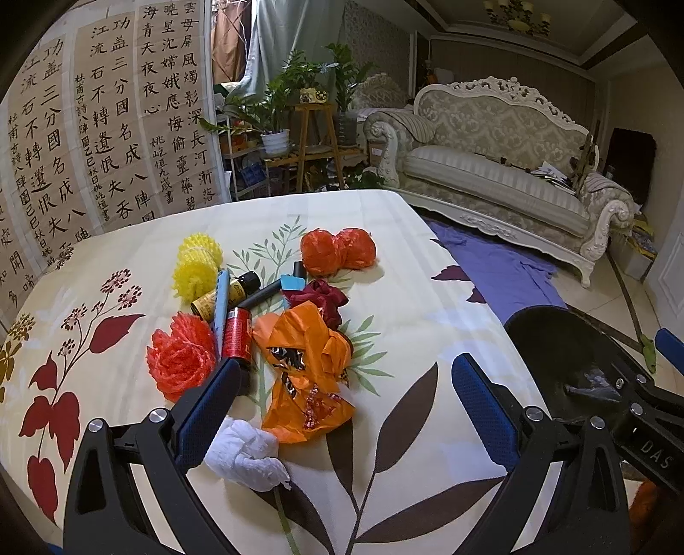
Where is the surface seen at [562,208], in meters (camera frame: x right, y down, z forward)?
(1.238, -0.449, 1.066)

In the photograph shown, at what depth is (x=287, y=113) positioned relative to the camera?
1186 millimetres

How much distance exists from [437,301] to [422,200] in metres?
1.55

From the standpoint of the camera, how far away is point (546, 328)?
326mm

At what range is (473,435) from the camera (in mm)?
142

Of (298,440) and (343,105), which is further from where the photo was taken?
(343,105)

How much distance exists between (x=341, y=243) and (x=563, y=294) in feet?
5.01

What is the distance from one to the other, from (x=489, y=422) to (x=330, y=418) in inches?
3.59

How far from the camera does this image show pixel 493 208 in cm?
136.3

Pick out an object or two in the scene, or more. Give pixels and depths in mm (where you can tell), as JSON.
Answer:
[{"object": "yellow foam net", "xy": [197, 266]}, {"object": "orange plastic bag", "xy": [306, 366], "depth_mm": 142}, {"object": "dark red wrapper", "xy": [321, 296], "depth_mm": 193}, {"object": "red-orange bag", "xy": [337, 252], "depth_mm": 253}, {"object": "red can", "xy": [236, 335], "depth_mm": 182}, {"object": "wooden stand", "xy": [303, 138], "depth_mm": 1171}]

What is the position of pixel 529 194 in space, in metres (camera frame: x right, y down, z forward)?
(1.046, -0.529, 1.161)

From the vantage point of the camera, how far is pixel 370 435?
14.9 centimetres

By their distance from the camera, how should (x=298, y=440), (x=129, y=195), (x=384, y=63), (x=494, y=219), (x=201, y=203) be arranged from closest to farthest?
(x=298, y=440) → (x=129, y=195) → (x=201, y=203) → (x=494, y=219) → (x=384, y=63)

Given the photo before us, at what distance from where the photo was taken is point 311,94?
108.6 cm

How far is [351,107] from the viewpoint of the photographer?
2501 millimetres

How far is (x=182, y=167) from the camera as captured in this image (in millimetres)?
878

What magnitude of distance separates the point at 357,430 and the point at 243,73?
181.0 cm

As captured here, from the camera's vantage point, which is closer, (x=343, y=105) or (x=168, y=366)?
(x=168, y=366)
